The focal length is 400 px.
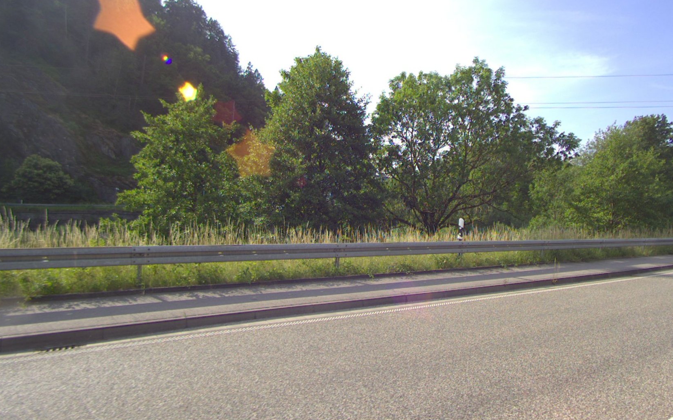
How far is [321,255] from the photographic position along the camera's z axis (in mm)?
9111

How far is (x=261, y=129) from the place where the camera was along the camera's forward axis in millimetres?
24238

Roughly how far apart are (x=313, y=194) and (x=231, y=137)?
5.02 m

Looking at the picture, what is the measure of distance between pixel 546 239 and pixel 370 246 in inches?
293

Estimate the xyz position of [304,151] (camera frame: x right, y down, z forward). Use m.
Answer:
(-1.49, -2.67, 19.09)

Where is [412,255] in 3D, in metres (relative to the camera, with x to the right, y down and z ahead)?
(2.01, 1.17, 10.58)

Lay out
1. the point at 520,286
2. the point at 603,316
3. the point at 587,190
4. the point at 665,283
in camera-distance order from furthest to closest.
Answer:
the point at 587,190
the point at 665,283
the point at 520,286
the point at 603,316

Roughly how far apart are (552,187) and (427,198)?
21069 millimetres

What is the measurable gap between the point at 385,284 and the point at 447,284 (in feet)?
4.69

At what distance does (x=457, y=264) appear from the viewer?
10.9m

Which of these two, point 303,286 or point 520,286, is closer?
point 303,286

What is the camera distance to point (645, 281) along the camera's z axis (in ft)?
33.8

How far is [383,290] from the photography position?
25.3 feet

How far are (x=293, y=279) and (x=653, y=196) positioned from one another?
28.2m

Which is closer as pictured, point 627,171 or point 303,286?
point 303,286

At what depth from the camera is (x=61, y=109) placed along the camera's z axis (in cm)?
7925

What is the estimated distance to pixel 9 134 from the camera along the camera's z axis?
7184 cm

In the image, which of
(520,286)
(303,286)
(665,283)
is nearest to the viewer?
(303,286)

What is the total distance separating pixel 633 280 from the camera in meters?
10.4

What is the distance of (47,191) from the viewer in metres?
67.3

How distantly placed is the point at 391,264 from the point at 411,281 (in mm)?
1052

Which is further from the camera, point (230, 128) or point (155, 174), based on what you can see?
point (230, 128)

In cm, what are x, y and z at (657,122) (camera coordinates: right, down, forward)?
(4005, -1054, 4949)
